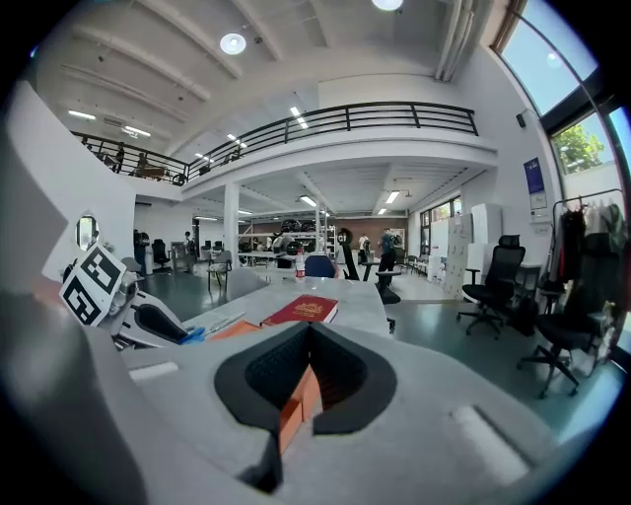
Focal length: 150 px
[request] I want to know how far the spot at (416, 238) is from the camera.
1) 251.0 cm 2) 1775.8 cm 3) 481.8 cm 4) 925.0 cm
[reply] 3
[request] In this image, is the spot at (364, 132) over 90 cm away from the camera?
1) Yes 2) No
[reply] 1
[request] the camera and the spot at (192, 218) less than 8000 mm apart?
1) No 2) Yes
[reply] 2
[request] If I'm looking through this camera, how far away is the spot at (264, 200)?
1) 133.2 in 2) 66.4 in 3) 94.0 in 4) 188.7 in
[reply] 4
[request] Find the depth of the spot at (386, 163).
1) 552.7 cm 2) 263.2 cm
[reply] 2
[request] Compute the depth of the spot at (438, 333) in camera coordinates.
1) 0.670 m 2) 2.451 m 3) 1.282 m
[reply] 3
